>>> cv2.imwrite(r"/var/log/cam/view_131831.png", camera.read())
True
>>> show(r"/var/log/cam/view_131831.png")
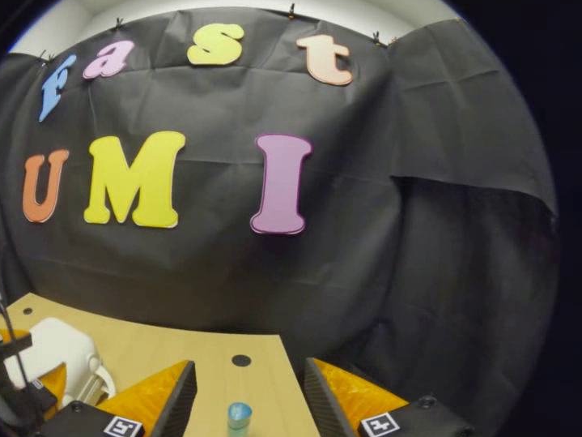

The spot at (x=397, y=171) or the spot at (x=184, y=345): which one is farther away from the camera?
the spot at (x=397, y=171)
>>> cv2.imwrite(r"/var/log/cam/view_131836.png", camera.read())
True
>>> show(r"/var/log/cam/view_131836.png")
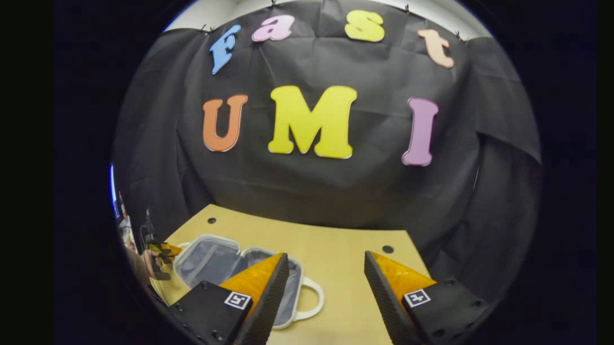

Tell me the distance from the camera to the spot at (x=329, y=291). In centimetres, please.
46.3 centimetres
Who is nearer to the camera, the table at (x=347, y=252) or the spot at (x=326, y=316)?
the spot at (x=326, y=316)
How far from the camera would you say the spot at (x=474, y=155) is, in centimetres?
66.0 centimetres
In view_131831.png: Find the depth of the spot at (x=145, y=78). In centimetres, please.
70.7 centimetres
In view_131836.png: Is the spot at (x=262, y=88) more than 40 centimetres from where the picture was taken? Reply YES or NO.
YES
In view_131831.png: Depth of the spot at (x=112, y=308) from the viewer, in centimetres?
73.4 centimetres
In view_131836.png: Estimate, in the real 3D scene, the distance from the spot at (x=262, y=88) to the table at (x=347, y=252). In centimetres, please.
91.1 centimetres
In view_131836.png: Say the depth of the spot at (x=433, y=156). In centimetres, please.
70.9 centimetres
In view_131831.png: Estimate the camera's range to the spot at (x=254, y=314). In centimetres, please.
84.4 centimetres
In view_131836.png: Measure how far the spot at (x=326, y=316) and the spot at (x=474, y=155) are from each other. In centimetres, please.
103.1 centimetres
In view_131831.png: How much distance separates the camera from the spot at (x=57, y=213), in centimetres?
68.4 centimetres
